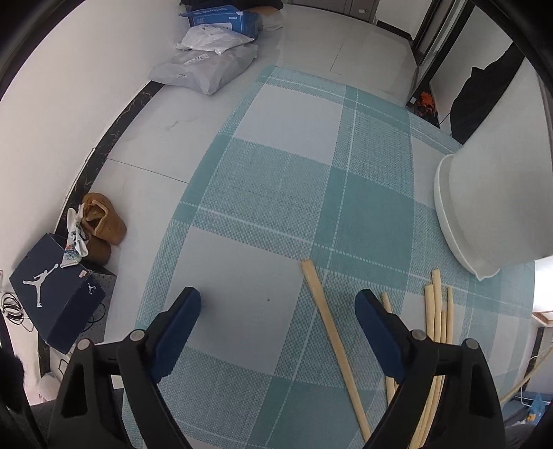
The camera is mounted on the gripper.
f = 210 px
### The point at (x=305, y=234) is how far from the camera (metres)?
0.127 metres.

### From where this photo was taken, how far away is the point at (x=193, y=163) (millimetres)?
608 millimetres.

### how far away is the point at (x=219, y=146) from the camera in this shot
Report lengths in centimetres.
13.9 centimetres.

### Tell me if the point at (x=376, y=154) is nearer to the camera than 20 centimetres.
Yes.

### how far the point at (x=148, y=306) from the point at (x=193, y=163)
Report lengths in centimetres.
59.6 centimetres.

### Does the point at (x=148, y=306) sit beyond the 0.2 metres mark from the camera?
No.

